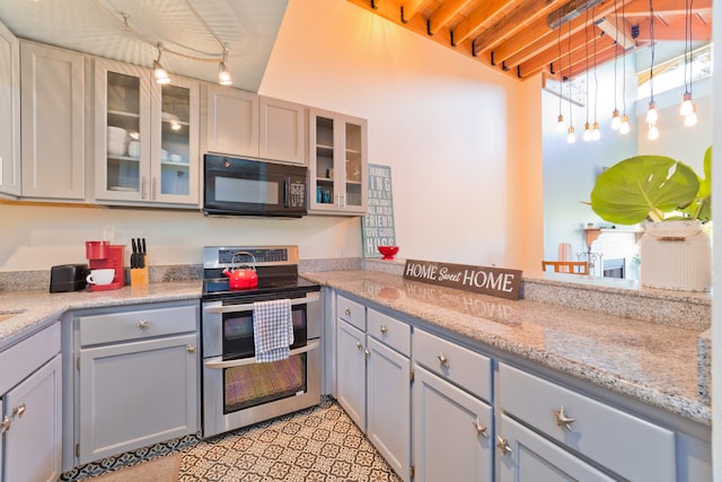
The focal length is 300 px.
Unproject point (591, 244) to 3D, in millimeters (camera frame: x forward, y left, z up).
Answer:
(4562, -3514, -52)

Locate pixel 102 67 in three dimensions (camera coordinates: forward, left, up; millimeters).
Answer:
(1769, 1529, 1026)

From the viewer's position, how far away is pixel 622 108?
17.7 ft

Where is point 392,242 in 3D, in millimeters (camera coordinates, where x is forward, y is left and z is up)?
(3158, -327, -12)

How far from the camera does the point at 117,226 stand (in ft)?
6.78

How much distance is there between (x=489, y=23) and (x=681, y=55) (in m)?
4.38

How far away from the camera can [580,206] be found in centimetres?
455

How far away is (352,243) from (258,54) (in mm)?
1720

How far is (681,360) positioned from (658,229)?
1.79ft

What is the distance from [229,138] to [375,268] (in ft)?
5.01

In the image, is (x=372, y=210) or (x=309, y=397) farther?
(x=372, y=210)

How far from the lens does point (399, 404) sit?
138cm

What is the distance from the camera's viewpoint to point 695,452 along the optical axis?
57cm

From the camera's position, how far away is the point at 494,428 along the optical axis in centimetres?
94

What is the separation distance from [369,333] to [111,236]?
73.8 inches

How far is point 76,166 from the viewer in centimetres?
173

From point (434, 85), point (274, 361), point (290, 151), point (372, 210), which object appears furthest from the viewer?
point (434, 85)

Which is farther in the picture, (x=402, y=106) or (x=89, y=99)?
(x=402, y=106)

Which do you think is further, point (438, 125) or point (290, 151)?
point (438, 125)

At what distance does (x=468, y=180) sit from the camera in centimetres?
389

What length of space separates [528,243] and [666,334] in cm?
374

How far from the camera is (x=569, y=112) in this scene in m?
4.54

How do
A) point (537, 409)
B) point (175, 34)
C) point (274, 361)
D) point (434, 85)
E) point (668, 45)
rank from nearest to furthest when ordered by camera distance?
point (537, 409), point (175, 34), point (274, 361), point (434, 85), point (668, 45)
